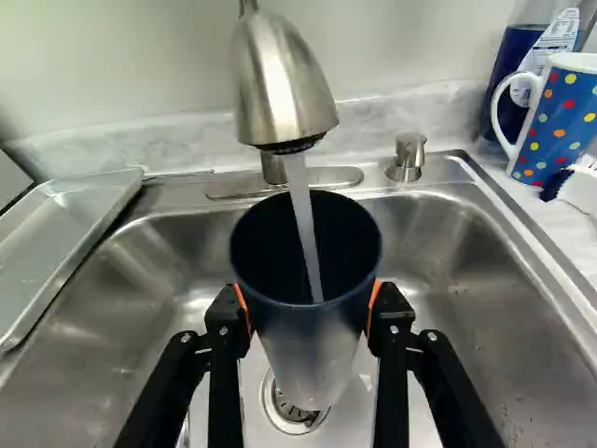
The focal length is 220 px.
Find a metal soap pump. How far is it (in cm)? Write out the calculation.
Location: (408, 157)
Opposite edges: (396, 154), (424, 161)
Size in pixels = sqrt((424 - 396)^2 + (161 - 154)^2) = 29 px
True size: about 4.2 cm
Distance from the camera = focal length * true size / size in pixels = 220 * 4.2 / 29 = 31.9 cm
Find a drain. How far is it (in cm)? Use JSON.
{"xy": [290, 414], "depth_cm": 33.9}
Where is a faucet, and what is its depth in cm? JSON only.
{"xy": [283, 89], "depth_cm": 9.5}
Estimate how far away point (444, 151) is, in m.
0.403
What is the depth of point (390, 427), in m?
0.081
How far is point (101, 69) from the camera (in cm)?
33.7
